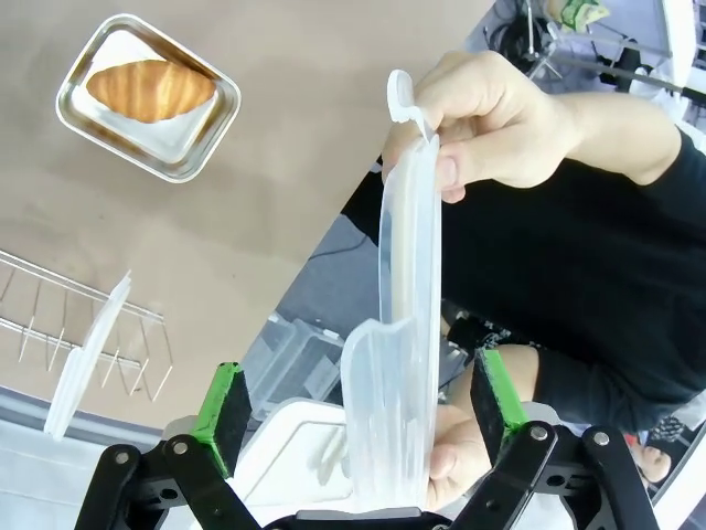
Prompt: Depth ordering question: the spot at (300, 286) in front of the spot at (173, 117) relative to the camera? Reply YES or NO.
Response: NO

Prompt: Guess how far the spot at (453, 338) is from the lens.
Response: 99.6 in

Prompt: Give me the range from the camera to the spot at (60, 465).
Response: 48.0 in

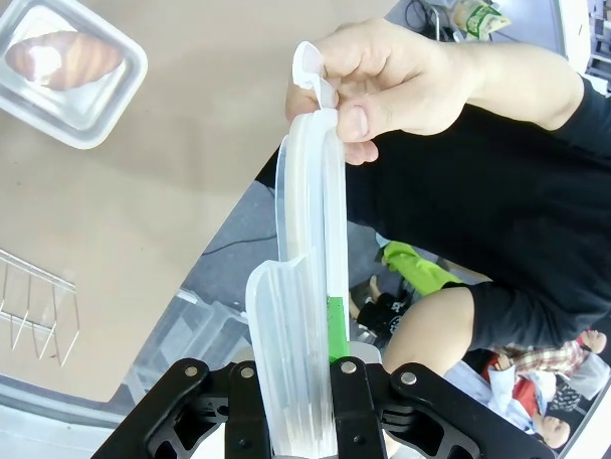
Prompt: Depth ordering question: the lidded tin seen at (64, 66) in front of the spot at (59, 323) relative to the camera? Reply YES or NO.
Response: YES

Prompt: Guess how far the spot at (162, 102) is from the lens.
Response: 17.3 in

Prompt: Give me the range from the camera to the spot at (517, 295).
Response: 17.8 in

